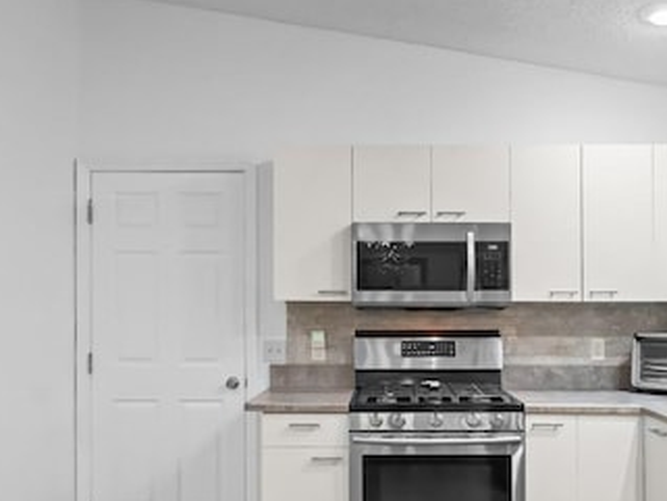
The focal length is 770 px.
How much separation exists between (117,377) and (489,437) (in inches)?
79.0

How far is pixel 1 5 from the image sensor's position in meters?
3.46

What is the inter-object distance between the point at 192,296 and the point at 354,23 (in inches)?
63.9

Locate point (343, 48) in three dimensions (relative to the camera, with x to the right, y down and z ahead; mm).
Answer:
(63, -1044, 4146)

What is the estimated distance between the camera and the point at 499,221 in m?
3.64

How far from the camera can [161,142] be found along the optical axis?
4195 millimetres

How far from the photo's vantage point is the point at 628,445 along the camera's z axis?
3.17 metres

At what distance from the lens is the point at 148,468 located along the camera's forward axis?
4036mm

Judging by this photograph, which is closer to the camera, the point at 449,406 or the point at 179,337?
the point at 449,406

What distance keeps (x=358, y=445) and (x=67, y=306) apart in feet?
5.77

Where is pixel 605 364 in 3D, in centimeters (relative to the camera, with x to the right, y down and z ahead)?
(142, 59, 387)

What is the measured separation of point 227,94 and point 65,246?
45.1 inches

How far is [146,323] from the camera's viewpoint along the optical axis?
4.10 metres

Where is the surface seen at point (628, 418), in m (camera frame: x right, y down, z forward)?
(1.27, 0.73, 3.18)

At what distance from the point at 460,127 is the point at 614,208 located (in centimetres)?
92

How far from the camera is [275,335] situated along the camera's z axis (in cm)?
404

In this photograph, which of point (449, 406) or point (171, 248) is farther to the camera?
point (171, 248)

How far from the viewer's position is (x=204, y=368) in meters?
4.05

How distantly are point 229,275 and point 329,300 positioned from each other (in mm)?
659

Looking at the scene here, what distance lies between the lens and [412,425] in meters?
3.23

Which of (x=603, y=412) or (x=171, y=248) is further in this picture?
(x=171, y=248)
